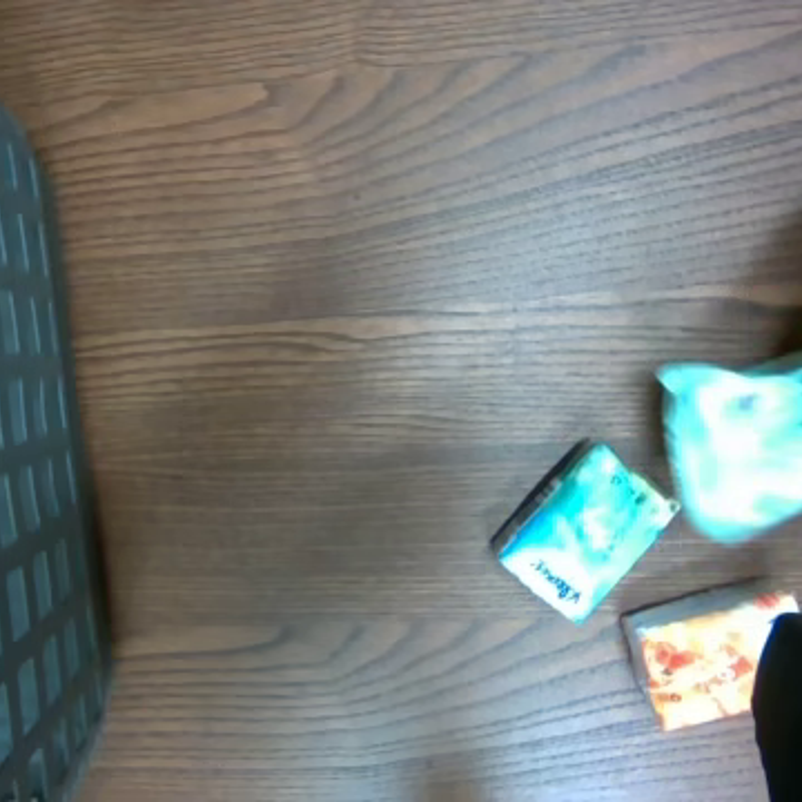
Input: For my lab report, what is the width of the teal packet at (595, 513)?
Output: ~7.1 cm
